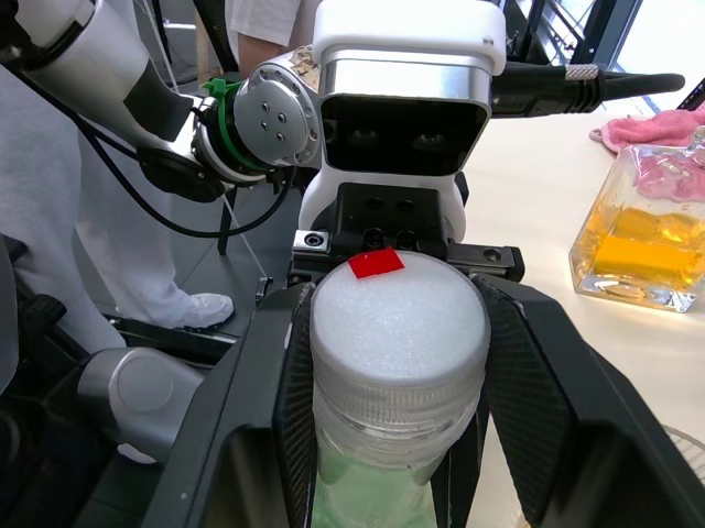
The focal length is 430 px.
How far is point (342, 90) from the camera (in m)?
0.093
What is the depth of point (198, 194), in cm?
32.9
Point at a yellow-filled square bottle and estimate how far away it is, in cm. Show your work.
Pixel: (646, 235)
Endpoints: (636, 145), (636, 304)
Size in pixels = 304 - 145 = 159 px
Physical size ~ 13.3 cm
Distance = focal length * physical size / size in pixels = 430 * 13.3 / 159 = 36.0 cm
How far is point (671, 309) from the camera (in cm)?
36.2
